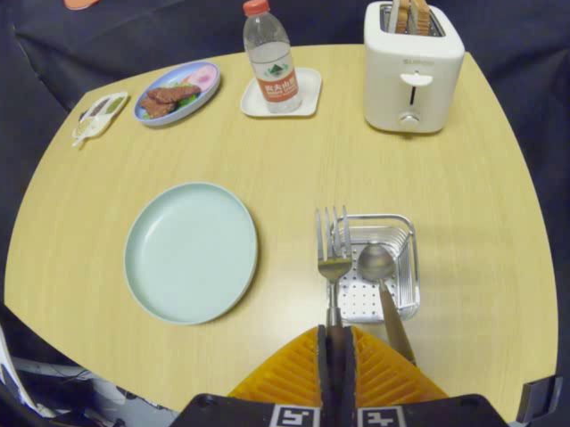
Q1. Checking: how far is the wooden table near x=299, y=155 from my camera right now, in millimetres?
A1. 416 millimetres, roughly.

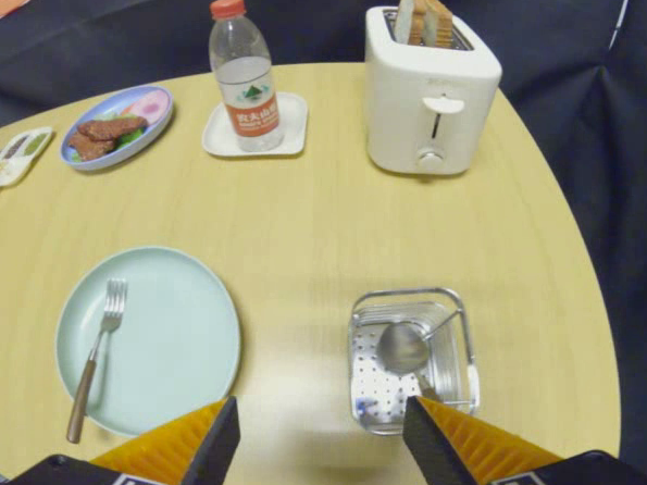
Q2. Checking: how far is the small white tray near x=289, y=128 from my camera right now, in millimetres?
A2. 447 millimetres, roughly.

